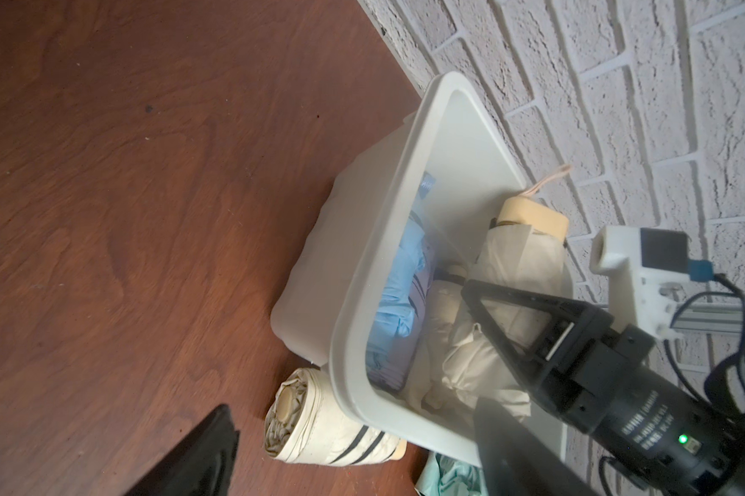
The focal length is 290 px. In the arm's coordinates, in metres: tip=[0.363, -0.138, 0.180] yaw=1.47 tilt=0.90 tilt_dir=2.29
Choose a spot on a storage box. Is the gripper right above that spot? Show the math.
Storage box: pixel (398, 217)
Where the gripper would land: (218, 343)
Gap right in the image ≈ 0.040 m
Gap up in the image ≈ 0.072 m
Image right, in the arm's axes = (cos(yaw), sin(yaw)) = (cos(1.47), sin(1.47)) = (0.101, 0.995)
Image up, in the arm's axes = (-sin(yaw), cos(yaw)) = (-0.995, 0.101)
Move = gap right * image right + gap up * image up = 0.040 * (0.101, 0.995) + 0.072 * (-0.995, 0.101) = (-0.068, 0.047) m
Target = tip + move = (0.363, -0.138) + (-0.068, 0.047) = (0.295, -0.091) m
Distance to move = sqrt((-0.068)^2 + 0.047^2) = 0.083 m
Lined up (within 0.02 m)? 0.083 >= 0.02, so no
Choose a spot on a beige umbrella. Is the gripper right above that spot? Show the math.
Beige umbrella: pixel (519, 255)
Where the gripper would land: (218, 343)
Gap right in the image ≈ 0.189 m
Gap up in the image ≈ 0.065 m
Image right, in the arm's axes = (cos(yaw), sin(yaw)) = (cos(1.47), sin(1.47)) = (0.101, 0.995)
Image up, in the arm's axes = (-sin(yaw), cos(yaw)) = (-0.995, 0.101)
Move = gap right * image right + gap up * image up = 0.189 * (0.101, 0.995) + 0.065 * (-0.995, 0.101) = (-0.046, 0.195) m
Target = tip + move = (0.363, -0.138) + (-0.046, 0.195) = (0.317, 0.057) m
Distance to move = sqrt((-0.046)^2 + 0.195^2) = 0.200 m
Lined up (within 0.02 m)? 0.200 >= 0.02, so no
